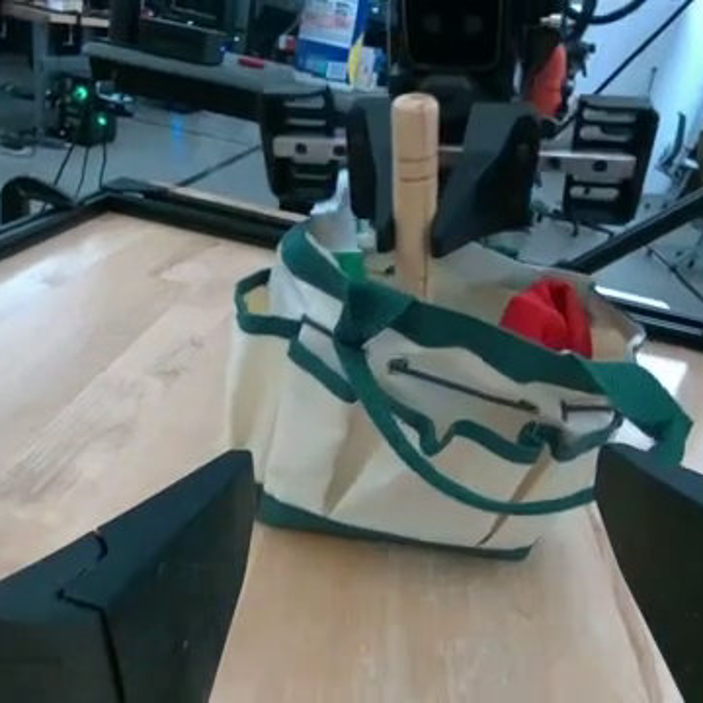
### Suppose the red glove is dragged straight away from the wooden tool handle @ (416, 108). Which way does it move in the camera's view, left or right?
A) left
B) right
B

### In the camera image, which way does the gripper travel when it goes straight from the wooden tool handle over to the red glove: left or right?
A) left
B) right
B

